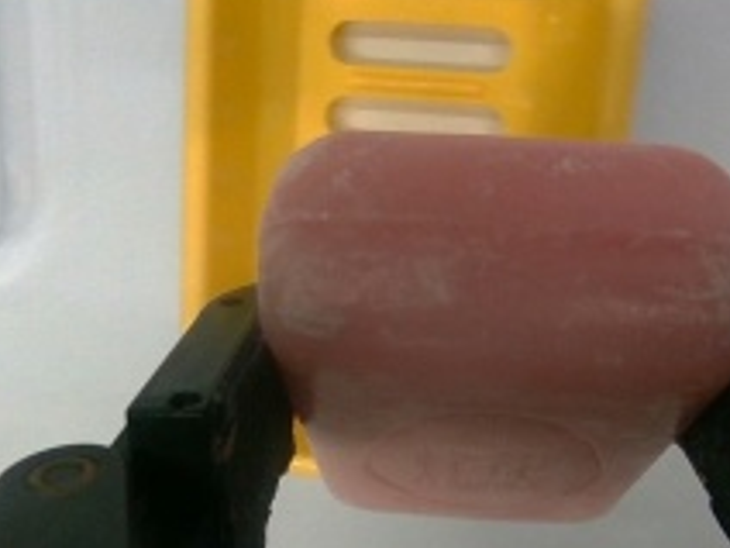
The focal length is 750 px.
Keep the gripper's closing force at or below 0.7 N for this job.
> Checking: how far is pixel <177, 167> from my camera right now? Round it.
21cm
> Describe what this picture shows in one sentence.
A black gripper holds a pink bar of soap above a yellow slotted dish on a pale surface.
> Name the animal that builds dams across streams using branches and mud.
A beaver
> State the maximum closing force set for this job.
0.7 N
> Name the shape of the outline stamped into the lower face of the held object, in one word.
Oval
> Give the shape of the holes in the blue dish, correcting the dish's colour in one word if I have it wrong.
Yellow
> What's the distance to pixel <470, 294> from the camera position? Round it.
7cm
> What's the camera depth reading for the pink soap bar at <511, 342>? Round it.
7cm
